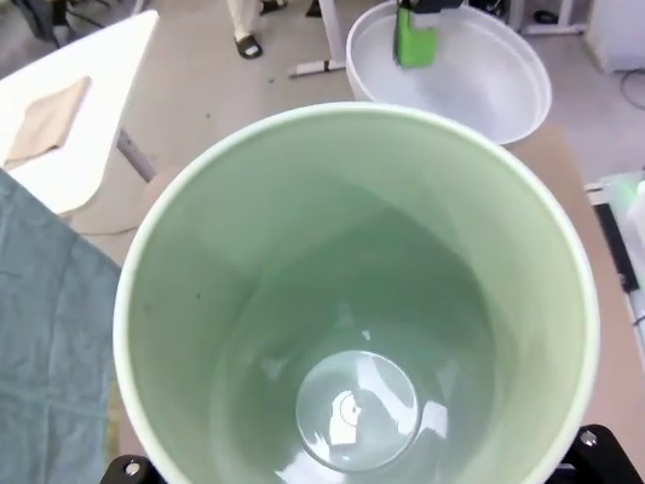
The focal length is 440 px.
<question>What's the camera's distance to pixel 280,68, in cm? Just the number.</question>
<answer>202.4</answer>
<question>What depth would a depth sensor at the camera report for pixel 357,404, in cm? Just the number.</question>
<answer>16.5</answer>
<question>Please tell me the depth of pixel 453,86 as seen from the camera. (in cm) Just the number.</question>
<answer>25.0</answer>
